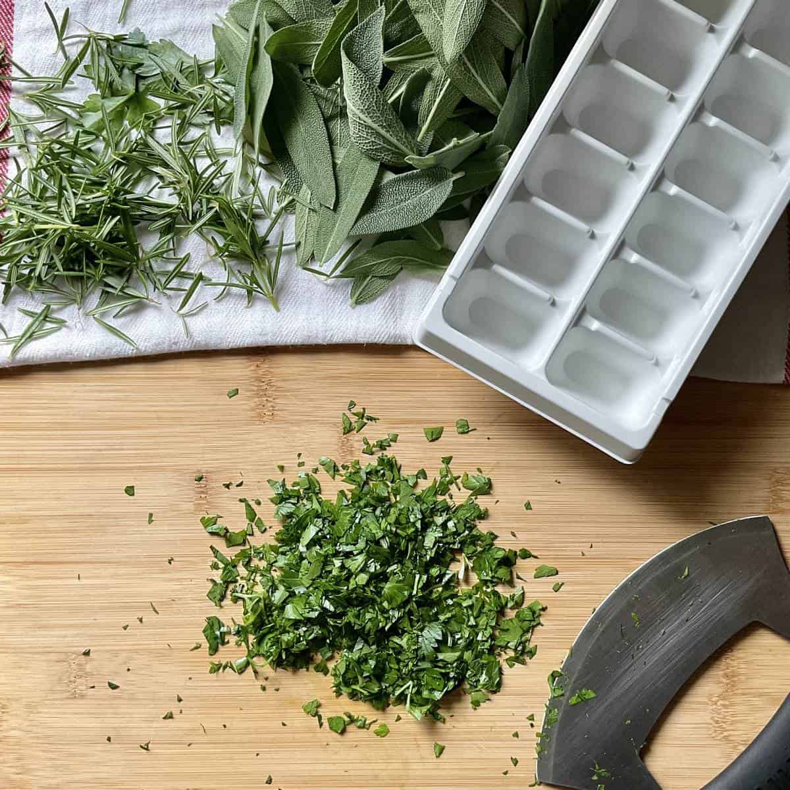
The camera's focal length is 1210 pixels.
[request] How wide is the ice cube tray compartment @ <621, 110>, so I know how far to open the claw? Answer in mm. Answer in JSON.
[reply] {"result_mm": 35}
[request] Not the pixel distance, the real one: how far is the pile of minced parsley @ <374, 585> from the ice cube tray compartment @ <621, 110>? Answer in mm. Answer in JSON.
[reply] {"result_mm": 245}
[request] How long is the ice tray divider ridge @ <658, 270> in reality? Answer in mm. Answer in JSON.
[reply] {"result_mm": 40}
